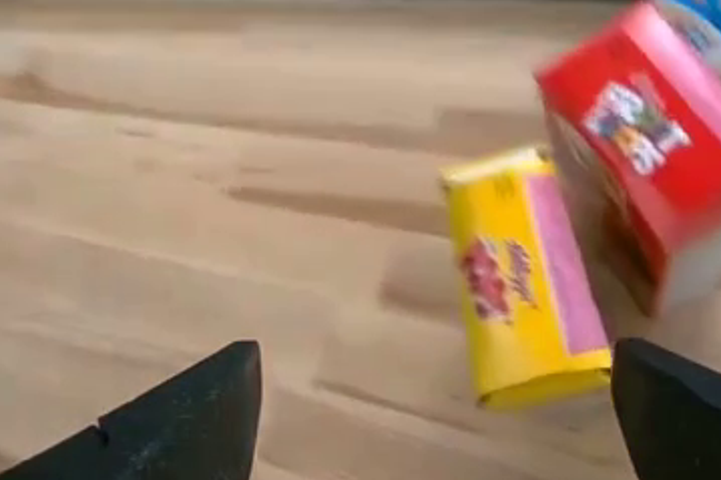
Would you say the yellow cereal carton located at (537,334) is left or right of the gripper?
=> right
How far should the end effector advance along its axis to be level with the yellow cereal carton located at (537,334)? Give it in inches. Roughly is fine.
=> 3
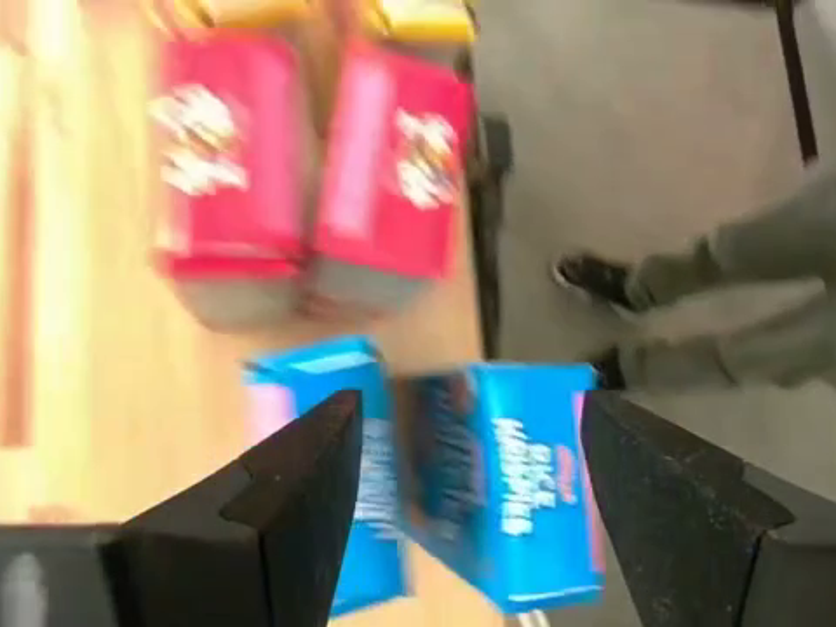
Would you say the blue carton located at (295,377) is left or right of the gripper?
=> left
How far should the end effector advance along its axis to be level with the red carton located at (392,194)? Give it in inches. Roughly is fine.
=> 4
